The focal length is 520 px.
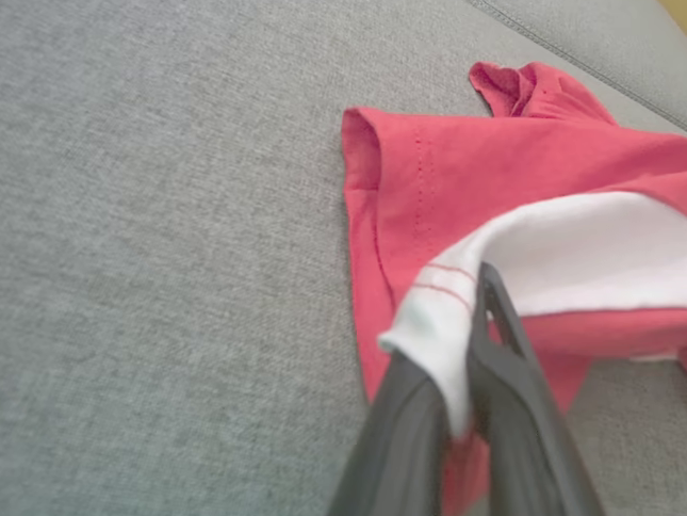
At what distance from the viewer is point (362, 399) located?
4.90 inches

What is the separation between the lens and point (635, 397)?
0.502 ft

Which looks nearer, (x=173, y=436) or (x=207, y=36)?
(x=173, y=436)

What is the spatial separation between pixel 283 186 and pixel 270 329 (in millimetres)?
45

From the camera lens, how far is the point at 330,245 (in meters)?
0.146

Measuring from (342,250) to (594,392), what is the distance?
0.088 meters

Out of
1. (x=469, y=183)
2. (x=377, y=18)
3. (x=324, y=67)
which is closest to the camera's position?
(x=469, y=183)

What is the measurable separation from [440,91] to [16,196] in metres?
0.155

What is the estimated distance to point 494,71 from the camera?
0.229m

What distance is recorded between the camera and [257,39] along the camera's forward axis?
18.9 cm

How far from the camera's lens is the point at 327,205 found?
0.505ft

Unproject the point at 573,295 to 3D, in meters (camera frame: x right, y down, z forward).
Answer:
(0.058, 0.010, 0.124)

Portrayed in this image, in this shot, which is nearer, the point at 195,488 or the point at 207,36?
the point at 195,488

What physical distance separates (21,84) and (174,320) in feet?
0.238

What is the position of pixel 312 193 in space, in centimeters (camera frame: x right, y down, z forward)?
(-0.8, -1.8, 15.4)

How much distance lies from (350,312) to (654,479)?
10.2 cm

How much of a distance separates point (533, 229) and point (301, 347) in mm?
61

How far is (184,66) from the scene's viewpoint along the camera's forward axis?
16.6cm

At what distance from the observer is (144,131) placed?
14.6cm

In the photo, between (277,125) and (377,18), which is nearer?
(277,125)

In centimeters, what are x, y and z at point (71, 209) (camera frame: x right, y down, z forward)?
(-5.8, -1.1, 12.7)

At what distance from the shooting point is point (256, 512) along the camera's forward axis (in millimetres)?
106

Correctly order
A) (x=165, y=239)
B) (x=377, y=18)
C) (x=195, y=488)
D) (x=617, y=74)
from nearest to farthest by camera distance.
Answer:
(x=195, y=488)
(x=165, y=239)
(x=377, y=18)
(x=617, y=74)
